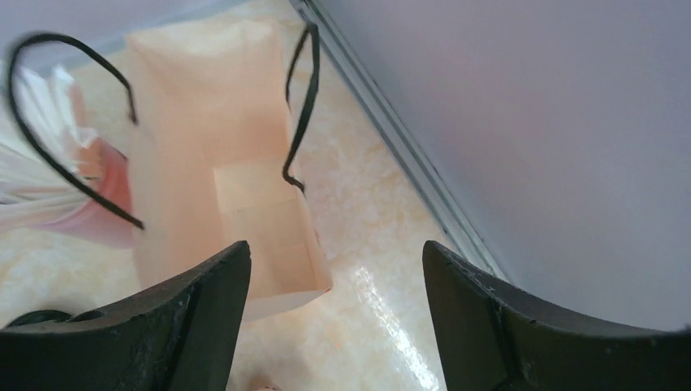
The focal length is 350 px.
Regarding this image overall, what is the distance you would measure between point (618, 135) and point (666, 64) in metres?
0.06

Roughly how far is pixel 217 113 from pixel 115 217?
0.16m

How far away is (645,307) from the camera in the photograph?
33.7 cm

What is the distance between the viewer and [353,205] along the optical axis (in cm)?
51.5

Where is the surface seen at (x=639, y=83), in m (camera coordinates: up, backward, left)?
(0.082, -0.250, -0.211)

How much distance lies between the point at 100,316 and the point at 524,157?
0.40m

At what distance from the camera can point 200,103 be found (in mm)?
336

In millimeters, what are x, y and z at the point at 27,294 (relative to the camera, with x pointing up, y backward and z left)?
(-122, -440, 403)

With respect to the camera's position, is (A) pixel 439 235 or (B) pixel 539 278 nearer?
(B) pixel 539 278

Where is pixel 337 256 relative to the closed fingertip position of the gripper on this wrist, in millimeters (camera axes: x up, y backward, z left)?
(-61, -344, 7)

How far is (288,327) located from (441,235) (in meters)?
0.25

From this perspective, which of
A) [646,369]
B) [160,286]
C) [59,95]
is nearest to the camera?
[646,369]

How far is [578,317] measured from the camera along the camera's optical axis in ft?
0.24

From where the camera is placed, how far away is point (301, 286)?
47.5 centimetres

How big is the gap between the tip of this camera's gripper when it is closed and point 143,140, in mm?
174

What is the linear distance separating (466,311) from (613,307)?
382 millimetres

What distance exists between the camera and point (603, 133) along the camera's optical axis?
292 millimetres

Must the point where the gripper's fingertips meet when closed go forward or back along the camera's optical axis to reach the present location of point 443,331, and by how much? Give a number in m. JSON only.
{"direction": "back", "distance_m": 0.029}

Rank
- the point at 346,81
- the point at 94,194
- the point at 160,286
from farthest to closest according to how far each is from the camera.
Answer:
the point at 346,81 > the point at 94,194 > the point at 160,286

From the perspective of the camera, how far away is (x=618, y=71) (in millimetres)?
259

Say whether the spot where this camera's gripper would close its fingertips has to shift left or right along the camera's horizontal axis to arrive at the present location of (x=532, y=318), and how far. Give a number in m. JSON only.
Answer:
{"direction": "right", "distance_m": 0.042}

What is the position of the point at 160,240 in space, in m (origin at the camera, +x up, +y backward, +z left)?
(-0.028, -0.227, 0.120)

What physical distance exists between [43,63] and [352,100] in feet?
1.54

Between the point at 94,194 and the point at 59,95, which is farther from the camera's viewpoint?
the point at 94,194

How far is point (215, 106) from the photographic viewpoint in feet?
1.15

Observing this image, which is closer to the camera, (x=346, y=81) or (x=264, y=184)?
(x=264, y=184)

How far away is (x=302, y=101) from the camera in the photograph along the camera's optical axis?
55.3 cm
